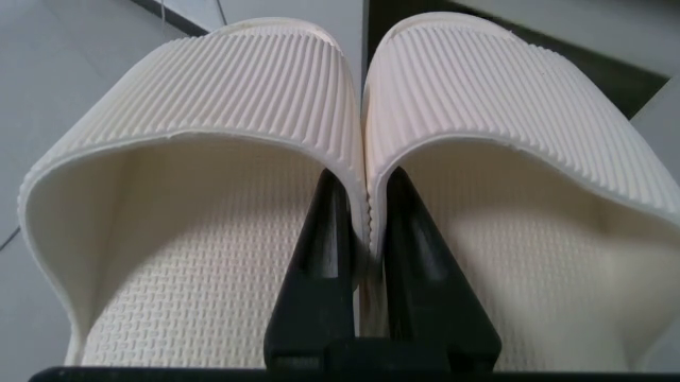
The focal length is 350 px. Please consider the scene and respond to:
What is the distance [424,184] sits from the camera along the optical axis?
13.8 cm

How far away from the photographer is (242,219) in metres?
0.135

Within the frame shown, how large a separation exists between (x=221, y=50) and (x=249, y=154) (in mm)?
41

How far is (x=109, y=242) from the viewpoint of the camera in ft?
0.413

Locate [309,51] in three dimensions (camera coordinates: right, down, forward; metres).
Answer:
(-0.011, -0.055, 0.137)

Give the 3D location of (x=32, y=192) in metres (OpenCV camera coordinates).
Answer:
(-0.084, 0.001, 0.095)

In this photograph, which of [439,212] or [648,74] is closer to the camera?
[439,212]

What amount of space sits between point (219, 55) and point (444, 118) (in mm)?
87

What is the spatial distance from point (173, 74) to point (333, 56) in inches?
2.41

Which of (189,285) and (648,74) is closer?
(189,285)

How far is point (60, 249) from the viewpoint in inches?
4.19

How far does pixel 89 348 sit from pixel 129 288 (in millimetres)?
21

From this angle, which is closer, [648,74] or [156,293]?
[156,293]

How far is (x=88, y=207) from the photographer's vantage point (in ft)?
0.377

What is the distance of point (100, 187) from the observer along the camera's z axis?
0.388 ft

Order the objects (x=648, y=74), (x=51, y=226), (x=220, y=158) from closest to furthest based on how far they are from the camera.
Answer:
(x=51, y=226), (x=220, y=158), (x=648, y=74)

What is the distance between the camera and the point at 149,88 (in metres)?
0.114

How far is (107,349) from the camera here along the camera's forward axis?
109 mm

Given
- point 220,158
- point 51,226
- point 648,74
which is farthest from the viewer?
point 648,74

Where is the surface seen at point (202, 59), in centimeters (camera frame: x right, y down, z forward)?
(-4.9, -4.8, 12.7)

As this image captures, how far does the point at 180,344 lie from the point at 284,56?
0.106 meters

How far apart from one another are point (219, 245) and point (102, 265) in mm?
40

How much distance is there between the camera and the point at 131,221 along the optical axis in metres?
0.130
